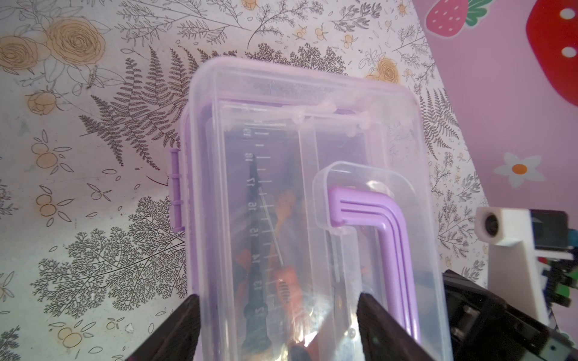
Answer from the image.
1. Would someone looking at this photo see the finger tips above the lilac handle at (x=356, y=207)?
No
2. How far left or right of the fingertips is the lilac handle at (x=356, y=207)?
4.2 centimeters to the right
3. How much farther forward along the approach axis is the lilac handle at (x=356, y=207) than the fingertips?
3.2 centimeters
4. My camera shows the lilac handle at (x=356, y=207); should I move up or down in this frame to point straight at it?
Up
